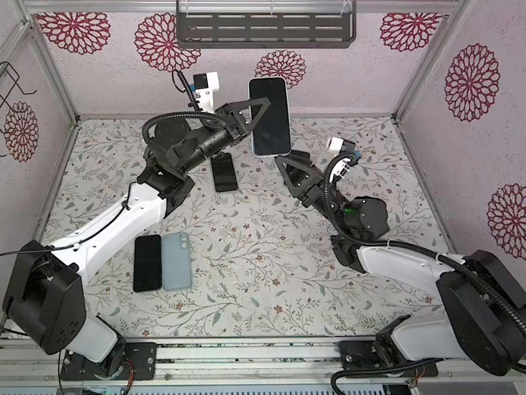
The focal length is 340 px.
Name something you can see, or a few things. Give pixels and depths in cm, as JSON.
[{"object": "black phone removed from case", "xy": [147, 250], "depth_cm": 91.0}, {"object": "black phone", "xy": [224, 175], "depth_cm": 106.4}]
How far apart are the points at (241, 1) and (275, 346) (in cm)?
86.4
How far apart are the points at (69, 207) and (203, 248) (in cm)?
41.4
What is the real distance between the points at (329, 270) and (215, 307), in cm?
30.8
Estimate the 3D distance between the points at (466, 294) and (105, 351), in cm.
58.8
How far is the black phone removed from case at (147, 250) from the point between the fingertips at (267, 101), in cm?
52.3
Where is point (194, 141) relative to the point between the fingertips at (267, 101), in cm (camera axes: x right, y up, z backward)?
-13.1, -7.7, 8.4
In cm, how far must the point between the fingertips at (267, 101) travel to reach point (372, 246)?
32.1
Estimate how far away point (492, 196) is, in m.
0.87
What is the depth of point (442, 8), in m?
0.95
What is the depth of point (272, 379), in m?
0.74
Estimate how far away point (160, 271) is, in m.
0.88
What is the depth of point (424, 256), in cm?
53.6
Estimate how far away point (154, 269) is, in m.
0.89
